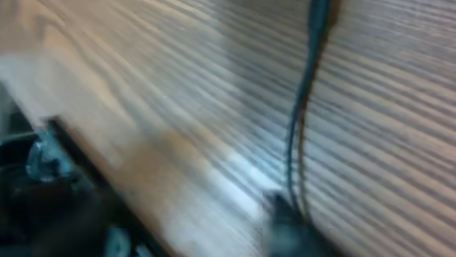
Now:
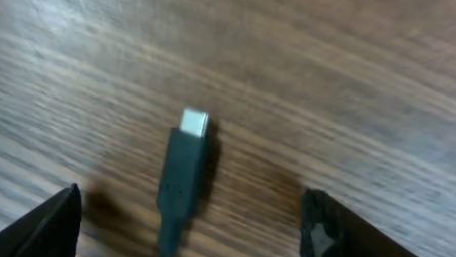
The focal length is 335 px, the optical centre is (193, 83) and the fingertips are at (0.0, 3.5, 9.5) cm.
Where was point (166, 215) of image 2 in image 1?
[309, 29]
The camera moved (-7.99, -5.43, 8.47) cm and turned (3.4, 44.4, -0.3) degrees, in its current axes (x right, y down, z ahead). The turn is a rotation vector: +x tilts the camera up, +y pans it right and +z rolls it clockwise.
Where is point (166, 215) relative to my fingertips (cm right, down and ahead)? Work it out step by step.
Match in image 1: (309, 29)
Lens distortion: small
Corrected for the turn = (309, 29) rotated by (-3.4, -44.4, 0.3) degrees = (35, 48)
Parallax in y = 48 - 215 = -167 px
Pixels from centre = 48 - 83 = -35 px
Depth = (focal length * move down - pixels from centre * move ahead) / parallax = (335 * (-5.43) - (-35) * 8.47) / (-167) = (-1819.05 - (-296.45)) / (-167) = -1522.6 / (-167) = 9.1 cm
Right of the camera = (x - centre x) * depth / focal length = (166 - 193) * 9.1 / 335 = -0.7 cm
Down from the camera = (y - centre y) * depth / focal length = (215 - 83) * 9.1 / 335 = 3.6 cm
Offset = (right, down, depth) - fingertips = (-0.7, 3.6, 9.1) - (0.0, 3.5, 9.5) = (-0.7, 0.1, -0.4) cm
Between the fingers? yes
